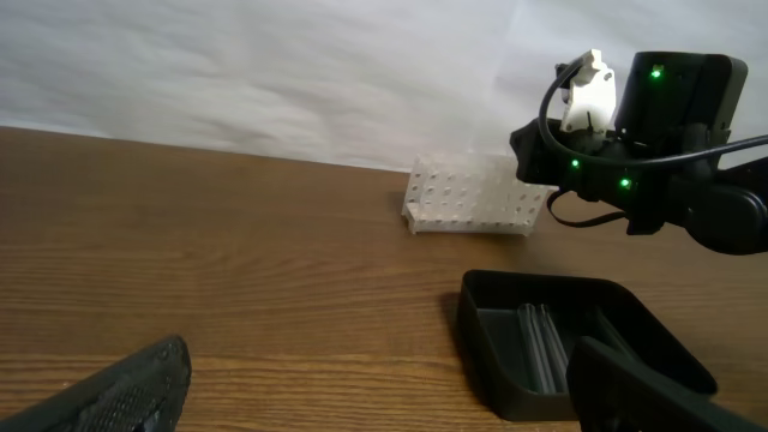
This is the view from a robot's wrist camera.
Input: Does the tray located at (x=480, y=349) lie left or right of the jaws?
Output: right
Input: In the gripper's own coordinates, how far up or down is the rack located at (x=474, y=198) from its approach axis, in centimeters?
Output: down by 12.7
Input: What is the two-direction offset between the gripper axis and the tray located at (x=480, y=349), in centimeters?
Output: right by 7.6, then down by 16.9
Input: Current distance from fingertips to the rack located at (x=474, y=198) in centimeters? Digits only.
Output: 42.3
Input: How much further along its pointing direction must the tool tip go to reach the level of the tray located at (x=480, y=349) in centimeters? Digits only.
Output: 17.4
